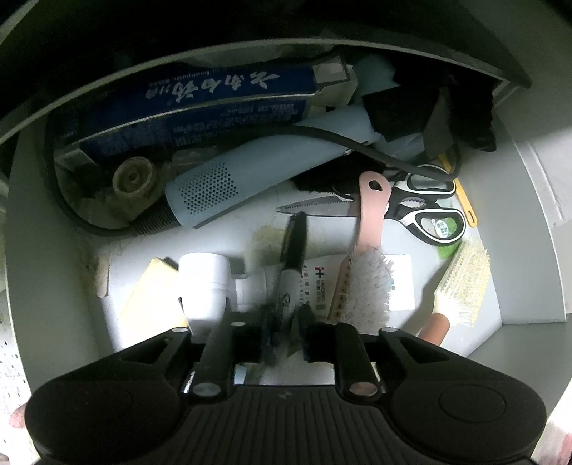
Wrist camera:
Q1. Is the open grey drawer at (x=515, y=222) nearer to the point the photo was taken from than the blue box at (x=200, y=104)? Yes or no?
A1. no

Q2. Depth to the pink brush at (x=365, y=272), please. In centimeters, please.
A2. It's about 16.3 centimeters away.

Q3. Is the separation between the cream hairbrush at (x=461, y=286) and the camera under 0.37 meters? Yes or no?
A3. yes

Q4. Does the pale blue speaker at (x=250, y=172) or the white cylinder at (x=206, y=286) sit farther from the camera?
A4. That would be the pale blue speaker.

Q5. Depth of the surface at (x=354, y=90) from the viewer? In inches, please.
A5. Looks like 7.0 inches.

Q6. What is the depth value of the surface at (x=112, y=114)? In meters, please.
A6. It's about 0.144 meters away.

